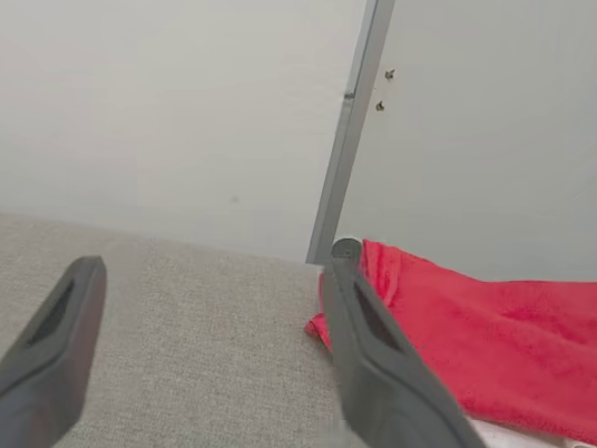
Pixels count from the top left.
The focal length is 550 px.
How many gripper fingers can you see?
I can see two gripper fingers.
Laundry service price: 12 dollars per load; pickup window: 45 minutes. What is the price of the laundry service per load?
12 dollars
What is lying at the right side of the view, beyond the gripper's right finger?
A piece of red fabric
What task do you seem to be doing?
I seem to be handling a piece of cloth, perhaps to pick it up or fold it.
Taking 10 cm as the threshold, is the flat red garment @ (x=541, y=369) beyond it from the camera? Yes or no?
Yes.
